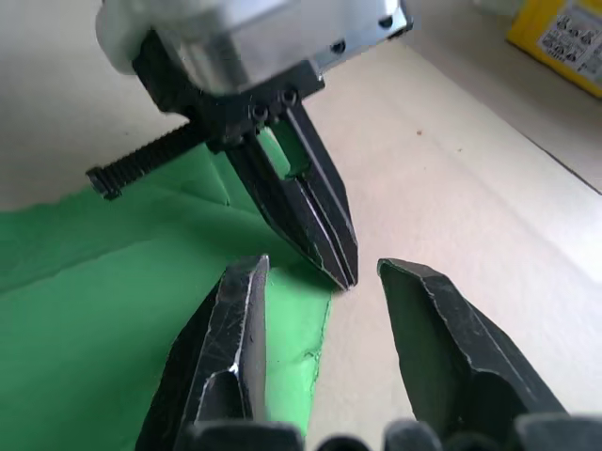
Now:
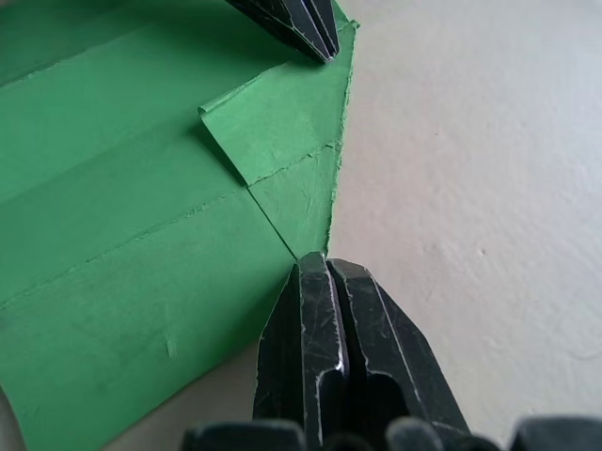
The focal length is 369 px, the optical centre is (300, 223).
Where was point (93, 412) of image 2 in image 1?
out of view
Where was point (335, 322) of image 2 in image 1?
on the gripper
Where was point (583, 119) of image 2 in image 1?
[530, 341]
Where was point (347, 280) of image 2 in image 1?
on the gripper
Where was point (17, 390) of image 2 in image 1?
out of view
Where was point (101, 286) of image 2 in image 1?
out of view
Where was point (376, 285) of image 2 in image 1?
on the gripper
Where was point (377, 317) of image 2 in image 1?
on the gripper
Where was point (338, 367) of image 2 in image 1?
on the gripper
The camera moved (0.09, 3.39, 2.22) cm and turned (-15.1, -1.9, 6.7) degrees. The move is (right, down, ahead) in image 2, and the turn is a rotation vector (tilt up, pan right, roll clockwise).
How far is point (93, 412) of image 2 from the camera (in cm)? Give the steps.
Same point in image 1: out of view, so can't triangulate
Depth by eye ≈ 9.1 cm
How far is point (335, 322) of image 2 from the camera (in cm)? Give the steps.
Same point in image 1: it moves with the camera, so can't triangulate
Depth by eye ≈ 6.7 cm
